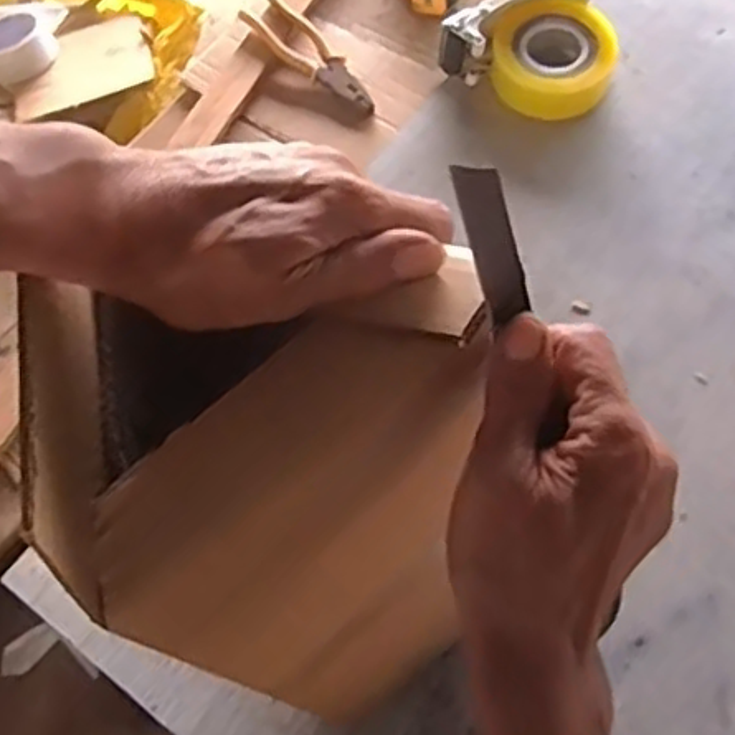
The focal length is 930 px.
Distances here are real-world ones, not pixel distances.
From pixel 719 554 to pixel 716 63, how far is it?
51.6cm

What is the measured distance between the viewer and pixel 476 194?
319 mm

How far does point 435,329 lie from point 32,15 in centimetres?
92.8

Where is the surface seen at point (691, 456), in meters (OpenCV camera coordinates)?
(0.271, 0.073, 0.789)

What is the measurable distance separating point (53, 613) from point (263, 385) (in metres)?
0.502

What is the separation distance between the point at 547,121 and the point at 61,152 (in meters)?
0.701

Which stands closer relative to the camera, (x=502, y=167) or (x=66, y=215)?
(x=66, y=215)

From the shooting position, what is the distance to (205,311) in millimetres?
334

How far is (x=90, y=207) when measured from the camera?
0.313m

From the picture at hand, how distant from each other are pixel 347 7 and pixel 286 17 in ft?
0.277

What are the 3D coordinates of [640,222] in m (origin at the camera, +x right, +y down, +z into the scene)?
(0.262, -0.141, 0.886)

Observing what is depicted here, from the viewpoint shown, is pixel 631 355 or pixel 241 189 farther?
pixel 631 355

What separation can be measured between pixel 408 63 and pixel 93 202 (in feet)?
2.401

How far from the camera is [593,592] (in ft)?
1.101

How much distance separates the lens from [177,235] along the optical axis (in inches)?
13.02

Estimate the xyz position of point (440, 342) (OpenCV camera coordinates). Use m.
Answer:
(0.026, -0.010, 0.339)

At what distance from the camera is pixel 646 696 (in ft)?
2.338

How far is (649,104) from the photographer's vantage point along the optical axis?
938mm

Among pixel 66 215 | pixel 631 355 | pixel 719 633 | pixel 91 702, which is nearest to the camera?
pixel 66 215

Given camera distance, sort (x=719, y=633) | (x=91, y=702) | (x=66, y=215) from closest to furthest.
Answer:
(x=66, y=215) → (x=719, y=633) → (x=91, y=702)

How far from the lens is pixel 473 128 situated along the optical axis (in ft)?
3.066

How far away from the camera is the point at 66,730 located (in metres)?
1.432

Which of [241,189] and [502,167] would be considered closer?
[241,189]
